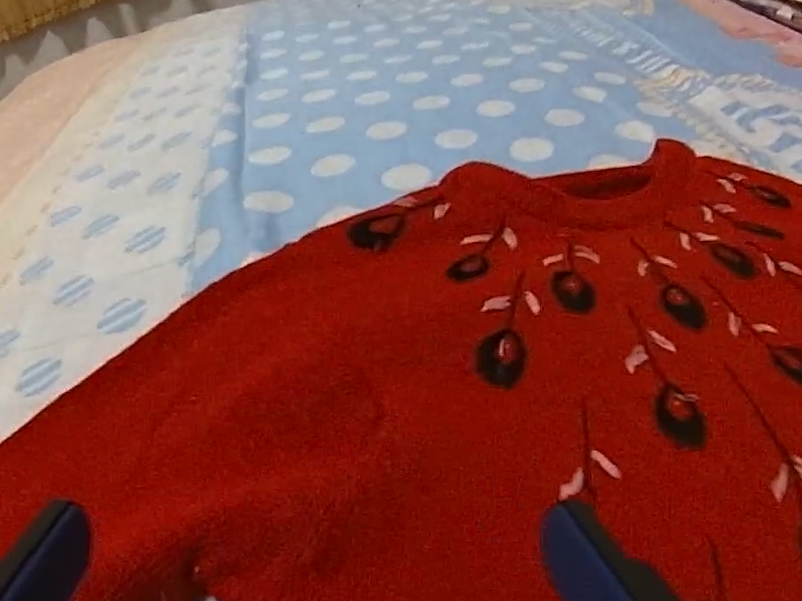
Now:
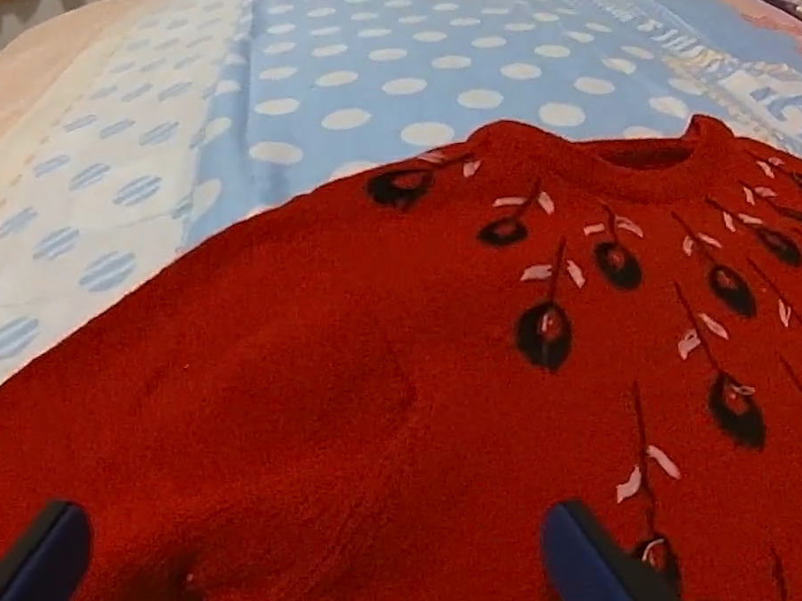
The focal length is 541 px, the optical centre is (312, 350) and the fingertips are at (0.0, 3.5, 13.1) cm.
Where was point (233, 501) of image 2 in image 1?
[231, 505]
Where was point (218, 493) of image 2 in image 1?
[219, 499]
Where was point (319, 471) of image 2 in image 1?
[302, 478]
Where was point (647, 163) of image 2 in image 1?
[607, 193]
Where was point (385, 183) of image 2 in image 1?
[363, 229]
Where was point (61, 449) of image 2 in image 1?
[85, 471]
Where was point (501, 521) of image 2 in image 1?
[457, 517]
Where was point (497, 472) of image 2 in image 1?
[454, 476]
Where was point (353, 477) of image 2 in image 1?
[330, 482]
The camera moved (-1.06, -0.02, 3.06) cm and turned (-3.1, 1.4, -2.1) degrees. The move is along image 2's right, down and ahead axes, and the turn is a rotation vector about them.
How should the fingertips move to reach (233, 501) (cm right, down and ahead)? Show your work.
Same point in image 1: (231, 505)
Lens distortion: small
Corrected for the turn = (231, 505) rotated by (3.1, -1.4, 2.1) degrees = (214, 471)
Parallax in y = 471 − 501 = -30 px
Pixels from centre = 471 − 350 = 121 px
Depth = (focal length × move down − pixels from centre × move ahead) ÷ parallax = (541 × (-0.02) − 121 × 3.06) ÷ (-30) = (-10.82 − 370.26) ÷ (-30) = -381.08 ÷ (-30) = 12.7 cm
Right of the camera ≈ -1.9 cm
Down from the camera ≈ 3.7 cm
From the fingertips = (right, down, depth) − fingertips = (-1.9, 3.7, 12.7) − (0.0, 3.5, 13.1) = (-1.9, 0.2, -0.4) cm
Is that point where the fingertips would close? yes
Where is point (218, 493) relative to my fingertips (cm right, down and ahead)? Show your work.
Same point in image 1: (219, 499)
Lens distortion: small
Corrected for the turn = (219, 499) rotated by (3.1, -1.4, 2.1) degrees = (202, 465)
Parallax in y = 465 − 493 = -28 px
Pixels from centre = 465 − 350 = 115 px
Depth = (focal length × move down − pixels from centre × move ahead) ÷ parallax = (541 × (-0.02) − 115 × 3.06) ÷ (-28) = (-10.82 − 351.9) ÷ (-28) = -362.72 ÷ (-28) = 13.0 cm
Right of the camera ≈ -2.4 cm
Down from the camera ≈ 3.6 cm
From the fingertips = (right, down, depth) − fingertips = (-2.4, 3.6, 13.0) − (0.0, 3.5, 13.1) = (-2.4, 0.1, -0.1) cm
Is that point where the fingertips would close? maybe
